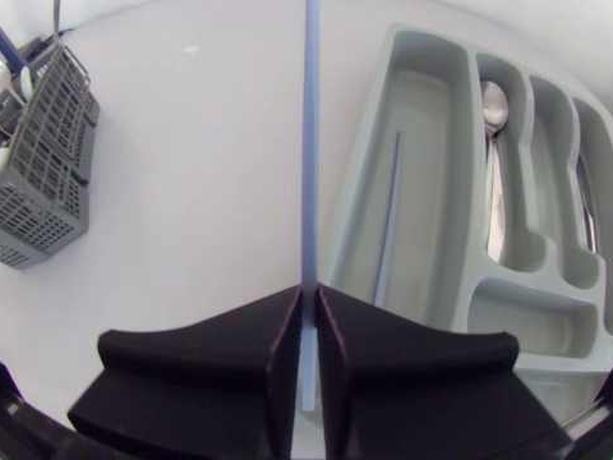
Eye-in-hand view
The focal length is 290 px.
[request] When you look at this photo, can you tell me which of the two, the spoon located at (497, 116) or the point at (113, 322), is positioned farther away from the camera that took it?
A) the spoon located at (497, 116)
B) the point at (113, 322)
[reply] A)
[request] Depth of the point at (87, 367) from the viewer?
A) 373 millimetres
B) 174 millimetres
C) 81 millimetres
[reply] B)
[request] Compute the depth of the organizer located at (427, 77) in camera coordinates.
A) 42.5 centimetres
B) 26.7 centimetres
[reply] B)
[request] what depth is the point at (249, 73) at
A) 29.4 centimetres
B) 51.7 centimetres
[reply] A)
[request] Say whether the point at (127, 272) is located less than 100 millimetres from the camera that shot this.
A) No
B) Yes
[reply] A)
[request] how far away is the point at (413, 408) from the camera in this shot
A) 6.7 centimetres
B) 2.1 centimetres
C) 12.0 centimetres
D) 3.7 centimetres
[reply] D)
